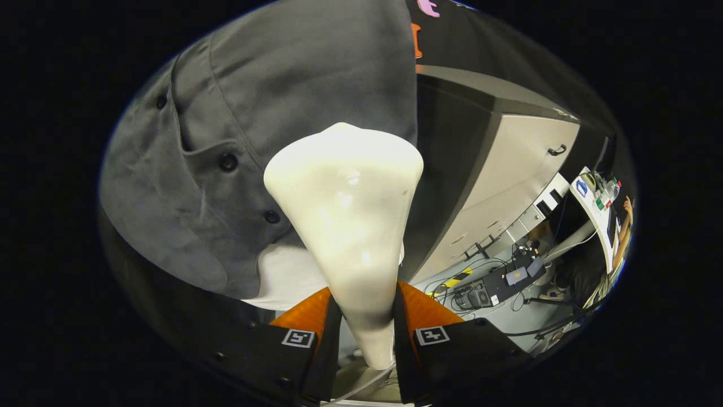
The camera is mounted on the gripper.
### i need the depth for the garment steamer at (x=347, y=226)
(Unit: inches)
4.5 inches

### Distance from the spot at (x=435, y=137) to the garment steamer at (x=347, y=226), in inches?
5.9 inches

### Measure the straight-line distance from the spot at (x=336, y=230) to the spot at (x=423, y=229). (Unit: inches)
9.6 inches

